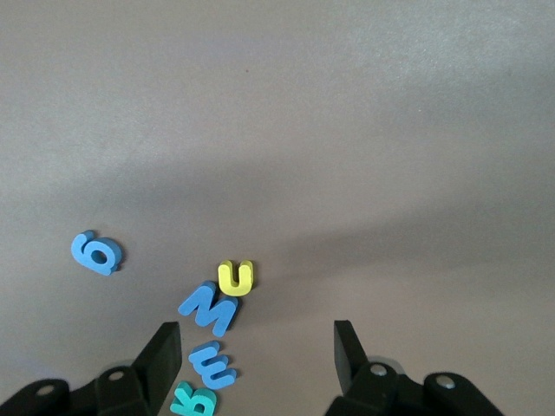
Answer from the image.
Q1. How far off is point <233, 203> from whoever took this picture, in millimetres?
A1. About 227 millimetres.

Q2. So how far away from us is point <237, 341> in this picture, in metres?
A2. About 0.256 metres.

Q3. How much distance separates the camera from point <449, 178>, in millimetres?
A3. About 213 millimetres.

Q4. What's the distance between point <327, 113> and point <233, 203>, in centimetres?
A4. About 8.4 centimetres.

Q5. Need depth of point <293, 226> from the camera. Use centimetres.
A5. About 22.9 centimetres.

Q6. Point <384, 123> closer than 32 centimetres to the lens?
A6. Yes.

